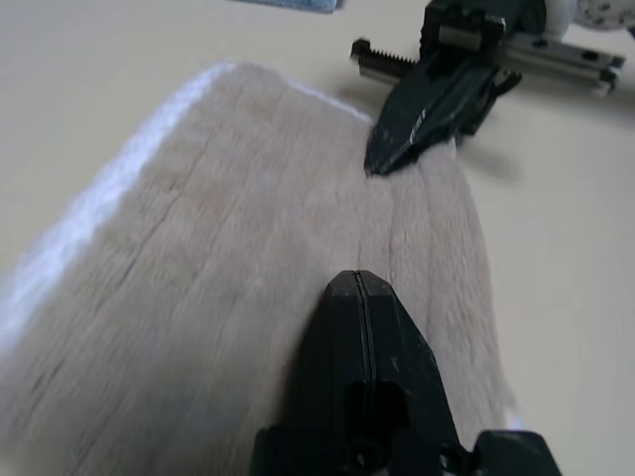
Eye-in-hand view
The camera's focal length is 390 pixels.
[request] What's the camera's distance to pixel (x=352, y=164)? Measure in cm.
[reply] Around 23.1 cm.
[request] How far does the camera sit from pixel (x=500, y=88)? Measure in cm.
[reply] Around 21.3 cm.
[request] Tell me the distance between the camera and pixel (x=603, y=376). Measure in cm.
[reply] Around 14.4 cm.
[request] Ranking pixel (x=309, y=313) and pixel (x=444, y=155) by distance from the camera, which comes out farther?
[reply] Pixel (x=444, y=155).
